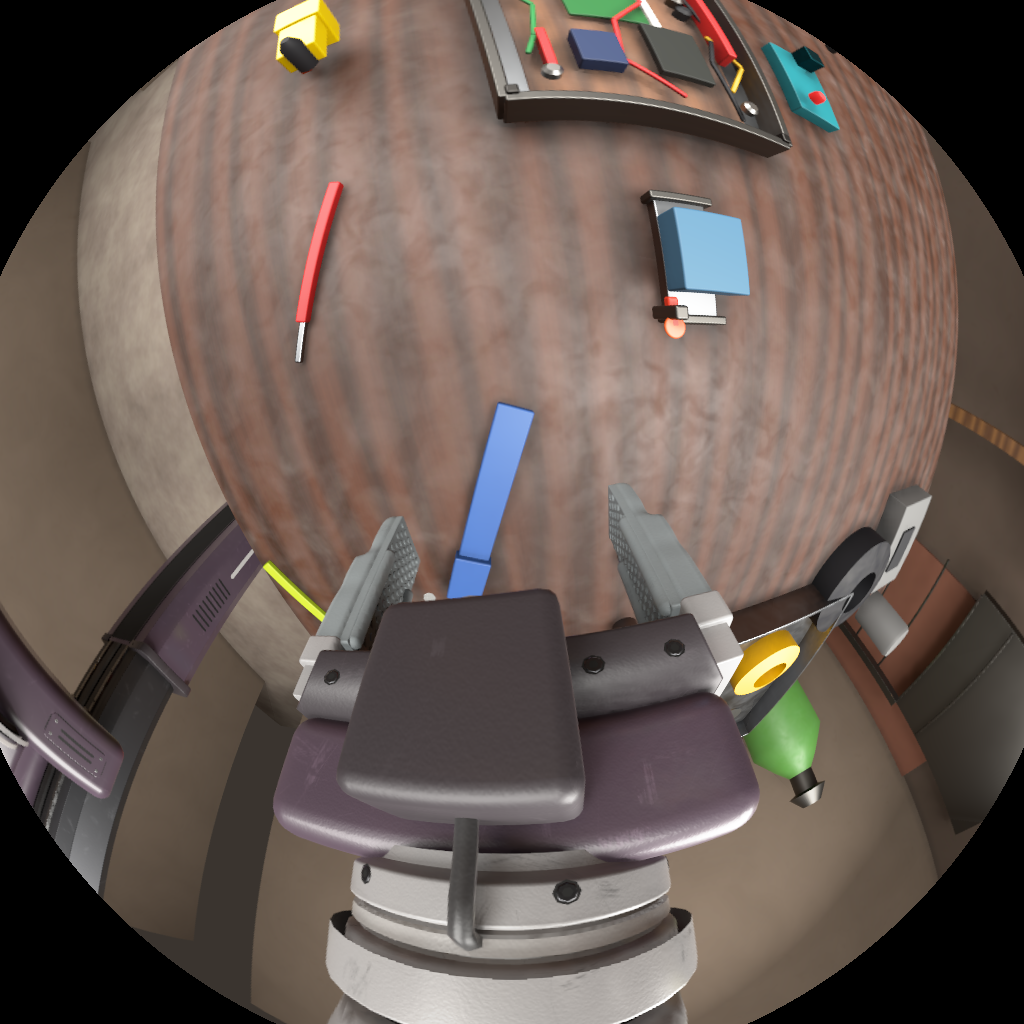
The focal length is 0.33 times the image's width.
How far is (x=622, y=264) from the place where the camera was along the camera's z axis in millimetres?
215

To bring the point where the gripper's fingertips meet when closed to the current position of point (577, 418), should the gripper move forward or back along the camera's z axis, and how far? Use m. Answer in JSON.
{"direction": "forward", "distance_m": 0.127}

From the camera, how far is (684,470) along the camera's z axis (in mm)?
314

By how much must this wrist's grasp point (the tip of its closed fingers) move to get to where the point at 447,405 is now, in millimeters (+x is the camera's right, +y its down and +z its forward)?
(-53, -97, 117)

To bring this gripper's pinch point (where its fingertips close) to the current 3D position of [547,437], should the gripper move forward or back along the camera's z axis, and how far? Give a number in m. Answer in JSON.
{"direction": "forward", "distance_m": 0.136}

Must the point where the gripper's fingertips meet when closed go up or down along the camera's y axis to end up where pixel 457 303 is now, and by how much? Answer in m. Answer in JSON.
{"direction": "up", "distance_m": 0.171}

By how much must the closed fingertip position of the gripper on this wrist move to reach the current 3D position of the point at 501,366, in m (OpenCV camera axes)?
(-0.007, -0.125, 0.102)

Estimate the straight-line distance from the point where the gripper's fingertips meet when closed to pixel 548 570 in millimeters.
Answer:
226

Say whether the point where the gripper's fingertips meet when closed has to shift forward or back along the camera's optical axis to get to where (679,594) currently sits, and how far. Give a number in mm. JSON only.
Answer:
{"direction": "back", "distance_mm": 73}

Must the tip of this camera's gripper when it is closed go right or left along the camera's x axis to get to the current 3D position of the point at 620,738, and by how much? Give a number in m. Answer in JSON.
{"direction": "right", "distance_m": 0.021}

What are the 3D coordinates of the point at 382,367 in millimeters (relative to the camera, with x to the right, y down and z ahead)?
(-109, -122, 254)

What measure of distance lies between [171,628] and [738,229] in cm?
78.0

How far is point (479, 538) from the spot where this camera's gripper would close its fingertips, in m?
0.181

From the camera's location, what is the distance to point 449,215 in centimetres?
19.1

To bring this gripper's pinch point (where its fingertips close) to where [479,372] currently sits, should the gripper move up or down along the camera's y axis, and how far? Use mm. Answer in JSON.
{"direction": "up", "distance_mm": 121}

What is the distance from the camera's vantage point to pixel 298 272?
0.656ft

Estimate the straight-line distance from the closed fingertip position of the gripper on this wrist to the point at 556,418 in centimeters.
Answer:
15.9

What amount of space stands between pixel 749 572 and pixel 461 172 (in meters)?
0.567

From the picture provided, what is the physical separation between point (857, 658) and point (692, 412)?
6.802 feet

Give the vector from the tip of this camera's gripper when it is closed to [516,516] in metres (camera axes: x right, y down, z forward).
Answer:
(0.006, -0.002, 0.176)
